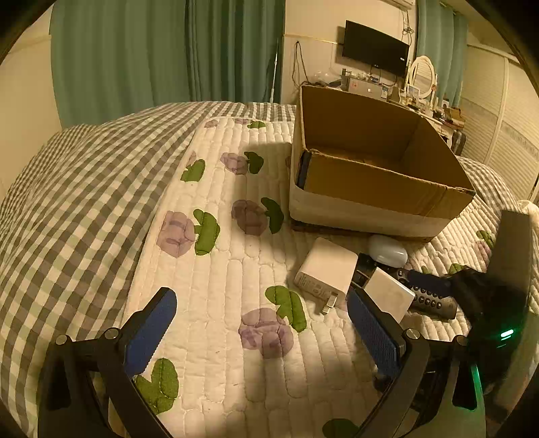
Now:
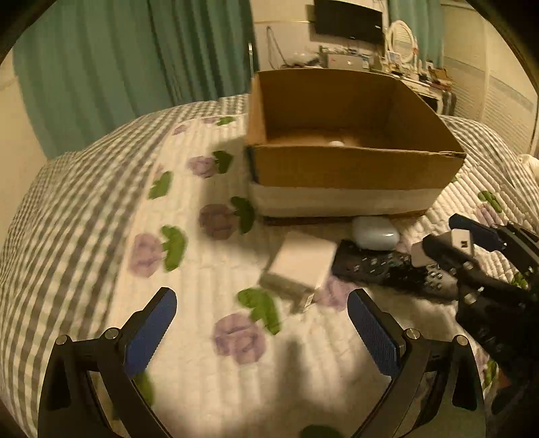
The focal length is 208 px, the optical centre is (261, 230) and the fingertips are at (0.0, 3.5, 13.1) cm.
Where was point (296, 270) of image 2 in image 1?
[323, 273]
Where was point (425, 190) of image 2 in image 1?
[436, 219]
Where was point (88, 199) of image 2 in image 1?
[117, 169]
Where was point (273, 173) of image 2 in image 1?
[317, 180]
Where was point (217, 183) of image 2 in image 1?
[248, 182]
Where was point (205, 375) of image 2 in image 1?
[230, 368]
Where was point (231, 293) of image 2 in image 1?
[259, 288]
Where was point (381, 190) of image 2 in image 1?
[401, 212]
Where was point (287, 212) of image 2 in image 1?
[317, 219]
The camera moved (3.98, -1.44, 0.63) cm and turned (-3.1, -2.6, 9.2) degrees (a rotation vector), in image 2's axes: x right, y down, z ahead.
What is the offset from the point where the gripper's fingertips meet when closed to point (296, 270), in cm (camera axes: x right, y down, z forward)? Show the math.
Same point in image 1: (323, 273)
Lens distortion: too large to triangulate
Depth ≈ 17.0 cm
Right of the camera = (x − centre x) × depth ÷ focal length = (296 − 261) × 17.0 ÷ 208 = 2.9 cm
Down from the camera = (y − centre y) × depth ÷ focal length = (270 − 230) × 17.0 ÷ 208 = 3.3 cm
Offset = (right, down, depth) − fingertips = (2.9, 3.3, 17.0) − (0.0, 3.5, 13.1) = (2.9, -0.2, 3.9) cm
Between the fingers? no
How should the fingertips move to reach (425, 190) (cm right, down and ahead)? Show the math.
Same point in image 1: (436, 219)
Lens distortion: too large to triangulate
Depth ≈ 16.1 cm
Right of the camera ≈ 16.8 cm
Down from the camera ≈ -4.1 cm
Offset = (right, down, depth) − fingertips = (16.8, -4.1, 16.1) − (0.0, 3.5, 13.1) = (16.8, -7.6, 3.0) cm
Between the fingers? no
